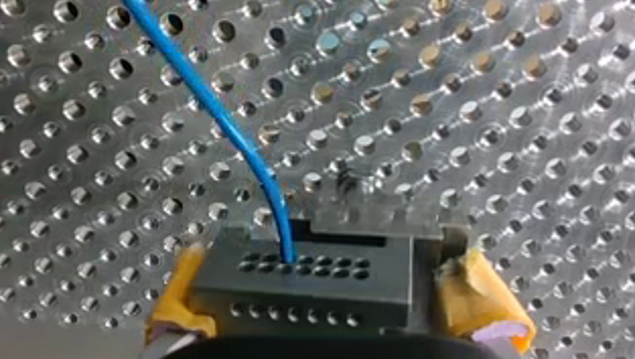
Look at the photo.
For the dark connector at x=301, y=274 and pixel x=433, y=19, whose distance to the camera is larger?
A: the dark connector at x=301, y=274 B: pixel x=433, y=19
B
how far is the dark connector at x=301, y=274 from pixel x=491, y=213 in real life
A: 165 mm B: 48 mm C: 89 mm D: 303 mm
A
Give me the range from the camera to pixel x=283, y=173.
A: 120 mm B: 263 mm C: 55 mm D: 577 mm
B
Find the depth of pixel x=220, y=347.
A: 165 mm B: 85 mm
B
the depth at pixel x=84, y=305?
A: 302 mm B: 1010 mm C: 552 mm D: 165 mm
A
distance from camera to pixel x=491, y=213?
A: 127 mm B: 564 mm C: 267 mm
C
camera to pixel x=599, y=142 distance pls
A: 250 mm B: 150 mm
A
So how far away from us is pixel x=613, y=165 in this picture?
A: 556 mm B: 255 mm
B
